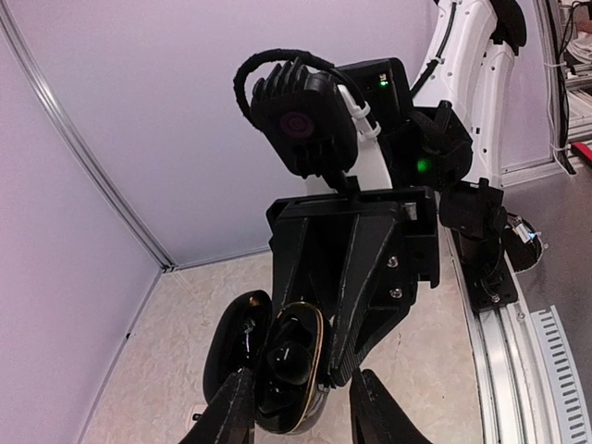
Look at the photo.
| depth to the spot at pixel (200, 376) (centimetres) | 51 |
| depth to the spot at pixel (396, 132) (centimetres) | 23 |
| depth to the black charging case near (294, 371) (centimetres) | 11 |
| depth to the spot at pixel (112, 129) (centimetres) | 66 |
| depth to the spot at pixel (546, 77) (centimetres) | 44 |
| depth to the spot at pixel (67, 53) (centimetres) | 54 |
